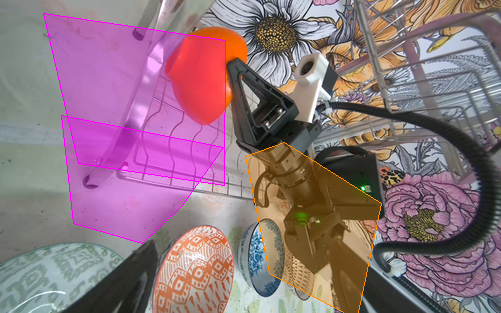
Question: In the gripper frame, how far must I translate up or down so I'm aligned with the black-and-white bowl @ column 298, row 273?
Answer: down by 37 cm

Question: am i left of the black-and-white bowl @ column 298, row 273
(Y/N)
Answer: Y

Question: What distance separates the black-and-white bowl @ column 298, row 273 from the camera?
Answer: 44 cm

